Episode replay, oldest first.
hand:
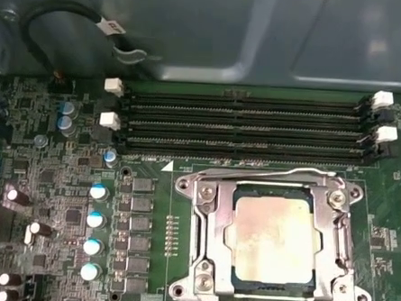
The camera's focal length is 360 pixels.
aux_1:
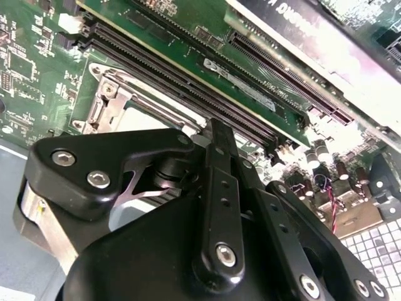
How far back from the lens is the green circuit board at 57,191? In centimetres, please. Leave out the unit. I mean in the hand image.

19.4

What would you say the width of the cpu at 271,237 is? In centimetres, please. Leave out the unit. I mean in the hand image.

4.7

